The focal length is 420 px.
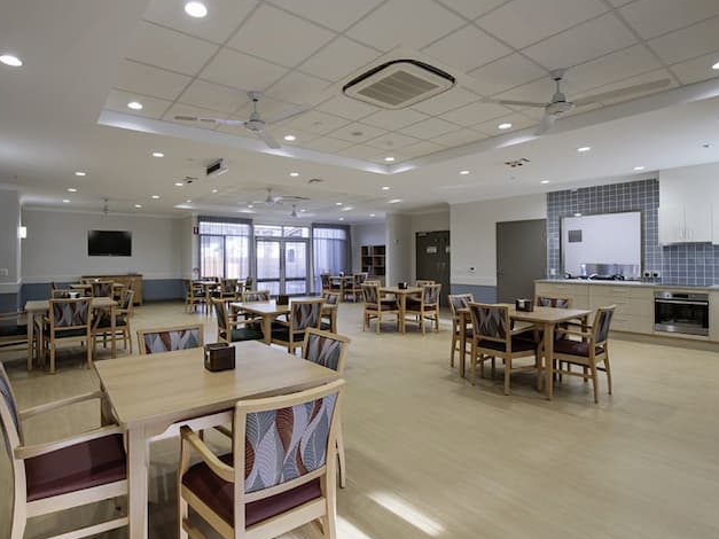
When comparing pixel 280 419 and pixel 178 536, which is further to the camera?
pixel 178 536

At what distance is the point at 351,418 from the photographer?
357 cm

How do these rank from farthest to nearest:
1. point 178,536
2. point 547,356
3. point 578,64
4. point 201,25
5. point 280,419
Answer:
point 547,356
point 578,64
point 201,25
point 178,536
point 280,419

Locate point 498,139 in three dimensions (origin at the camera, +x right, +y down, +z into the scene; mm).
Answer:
(1683, -1619, 5388)

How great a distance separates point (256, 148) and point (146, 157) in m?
1.58

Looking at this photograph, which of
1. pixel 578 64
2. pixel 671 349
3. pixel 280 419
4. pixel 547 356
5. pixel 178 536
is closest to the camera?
pixel 280 419

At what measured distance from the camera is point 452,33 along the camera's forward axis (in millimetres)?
2912

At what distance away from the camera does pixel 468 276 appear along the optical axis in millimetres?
10479

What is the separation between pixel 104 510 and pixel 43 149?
464 cm

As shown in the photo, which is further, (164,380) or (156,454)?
(156,454)

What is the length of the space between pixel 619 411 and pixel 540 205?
5897 mm

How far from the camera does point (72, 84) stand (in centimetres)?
300

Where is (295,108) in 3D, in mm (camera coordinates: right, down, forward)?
(-635, -1567, 3976)

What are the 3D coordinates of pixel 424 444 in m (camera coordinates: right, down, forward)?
(0.46, 1.27, 3.15)

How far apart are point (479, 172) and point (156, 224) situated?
32.1 ft

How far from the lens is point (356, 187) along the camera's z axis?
805 cm

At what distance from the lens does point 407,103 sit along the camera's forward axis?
13.0 feet

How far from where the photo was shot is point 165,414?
156 centimetres

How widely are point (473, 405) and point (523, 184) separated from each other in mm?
5468

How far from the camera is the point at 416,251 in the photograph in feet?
42.2

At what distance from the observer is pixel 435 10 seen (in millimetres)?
2634

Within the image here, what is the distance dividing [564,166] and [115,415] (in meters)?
6.85

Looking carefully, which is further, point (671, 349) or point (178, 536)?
point (671, 349)
